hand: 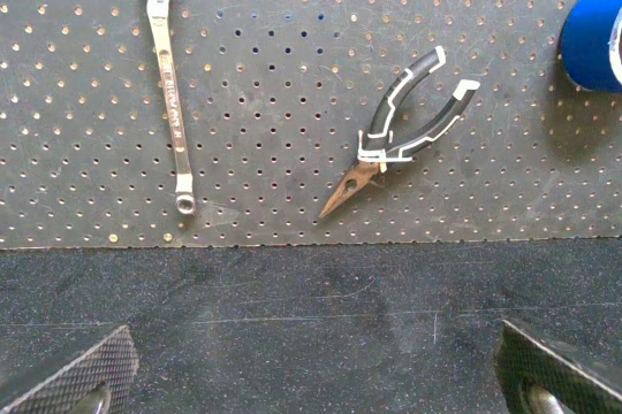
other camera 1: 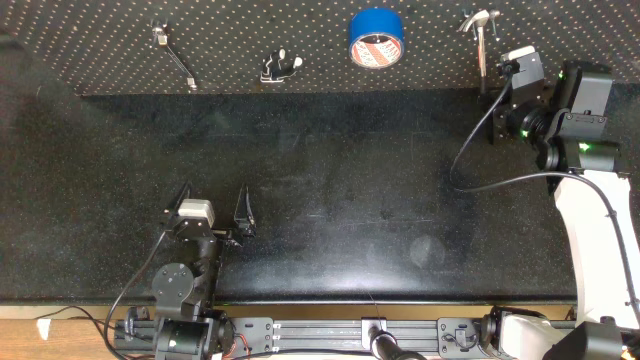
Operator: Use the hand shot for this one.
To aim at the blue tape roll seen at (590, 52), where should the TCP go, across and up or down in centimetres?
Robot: 20.5 cm right; 5.4 cm up
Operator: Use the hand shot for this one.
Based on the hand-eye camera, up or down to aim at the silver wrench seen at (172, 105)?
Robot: Up
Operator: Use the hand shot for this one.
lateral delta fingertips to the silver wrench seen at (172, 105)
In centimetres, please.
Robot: 12.1 cm left
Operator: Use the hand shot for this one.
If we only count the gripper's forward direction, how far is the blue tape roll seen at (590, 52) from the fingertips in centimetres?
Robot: 25.5 cm
